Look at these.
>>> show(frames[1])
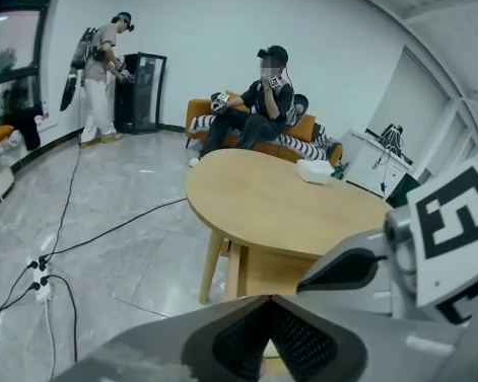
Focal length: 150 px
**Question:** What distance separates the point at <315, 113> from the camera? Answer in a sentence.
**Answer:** In this image, the depth of the point at <315, 113> is roughly 1.85 metres.

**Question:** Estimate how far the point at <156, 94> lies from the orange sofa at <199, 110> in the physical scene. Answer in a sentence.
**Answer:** The distance from the orange sofa at <199, 110> to the point at <156, 94> is 0.93 metres.

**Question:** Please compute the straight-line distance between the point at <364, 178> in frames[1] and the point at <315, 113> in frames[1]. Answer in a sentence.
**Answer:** The direct distance between the point at <364, 178> in frames[1] and the point at <315, 113> in frames[1] works out to 1.12 metres.

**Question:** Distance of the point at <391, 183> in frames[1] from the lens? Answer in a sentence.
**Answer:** Looking through the camera, the point at <391, 183> in frames[1] is about 1.60 metres away.

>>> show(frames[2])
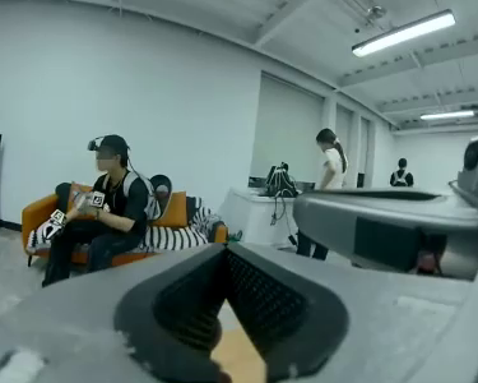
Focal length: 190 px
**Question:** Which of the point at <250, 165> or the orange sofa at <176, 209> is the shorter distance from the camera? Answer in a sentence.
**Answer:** Between the orange sofa at <176, 209> and the point at <250, 165>, the nearer to the camera turns out to be the orange sofa at <176, 209>.

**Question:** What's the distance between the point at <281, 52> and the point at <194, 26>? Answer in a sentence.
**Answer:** Measured point to point, the point at <281, 52> and the point at <194, 26> are 1.26 metres apart.

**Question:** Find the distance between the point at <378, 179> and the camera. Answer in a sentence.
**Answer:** From the viewpoint of this photo, the point at <378, 179> is 3.97 metres away.

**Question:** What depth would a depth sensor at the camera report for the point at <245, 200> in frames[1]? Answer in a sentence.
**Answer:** The camera sees the point at <245, 200> in frames[1] at a depth of 0.34 metres.

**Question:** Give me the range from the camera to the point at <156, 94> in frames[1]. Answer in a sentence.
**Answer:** The image puts the point at <156, 94> in frames[1] at a depth of 1.91 metres.

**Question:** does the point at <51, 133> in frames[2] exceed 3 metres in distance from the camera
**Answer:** Nope.

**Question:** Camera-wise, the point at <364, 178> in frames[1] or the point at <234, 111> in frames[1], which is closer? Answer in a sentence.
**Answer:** In the depth comparison of the point at <364, 178> in frames[1] and the point at <234, 111> in frames[1], the closer one is the point at <234, 111> in frames[1].

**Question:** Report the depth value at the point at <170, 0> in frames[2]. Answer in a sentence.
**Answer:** Relative to the camera, the point at <170, 0> in frames[2] sits at a depth of 1.38 metres.

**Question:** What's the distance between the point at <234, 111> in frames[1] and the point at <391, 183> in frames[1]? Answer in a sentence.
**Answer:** The distance of the point at <234, 111> in frames[1] from the point at <391, 183> in frames[1] is about 2.31 metres.

